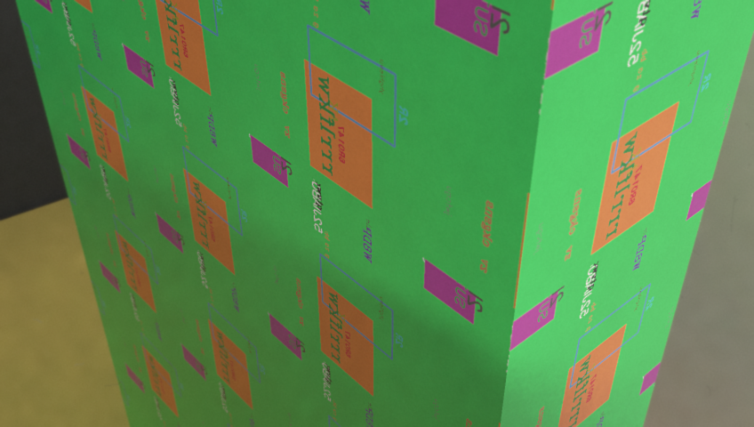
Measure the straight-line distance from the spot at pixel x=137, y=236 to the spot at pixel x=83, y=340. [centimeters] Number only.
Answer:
18.8
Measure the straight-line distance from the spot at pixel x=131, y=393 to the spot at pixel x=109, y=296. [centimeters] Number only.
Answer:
5.5
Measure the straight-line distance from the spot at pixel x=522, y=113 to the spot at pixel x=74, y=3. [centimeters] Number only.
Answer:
14.8
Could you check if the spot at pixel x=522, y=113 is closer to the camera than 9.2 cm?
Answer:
No
